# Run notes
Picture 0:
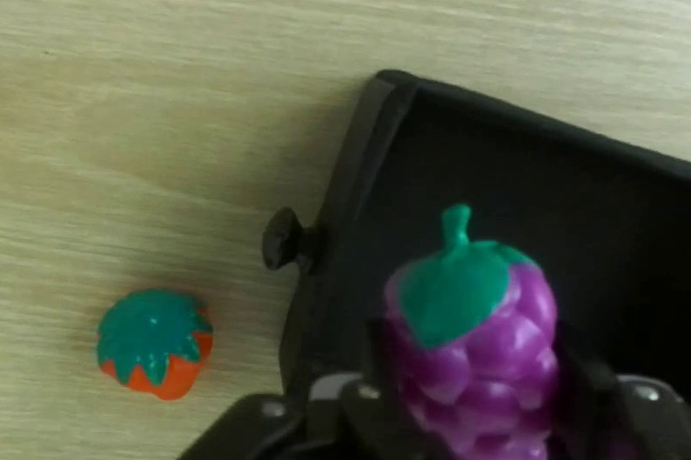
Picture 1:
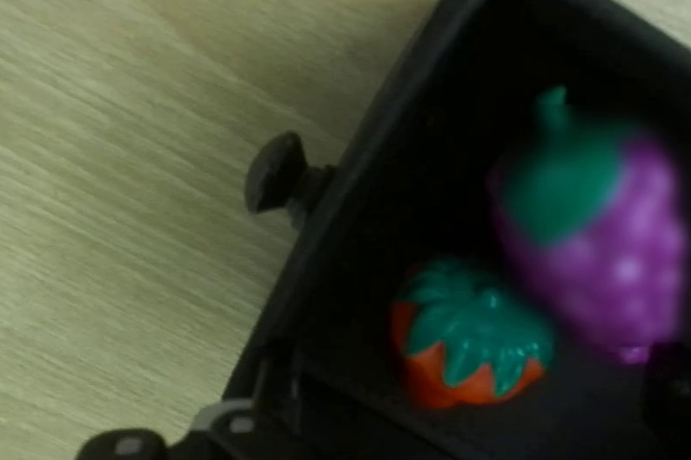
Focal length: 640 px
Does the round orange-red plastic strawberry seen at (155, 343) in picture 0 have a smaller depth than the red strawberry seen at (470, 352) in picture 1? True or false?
False
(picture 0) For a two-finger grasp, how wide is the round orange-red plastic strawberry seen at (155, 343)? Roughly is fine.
4 centimeters
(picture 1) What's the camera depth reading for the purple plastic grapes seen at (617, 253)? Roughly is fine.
14 centimeters
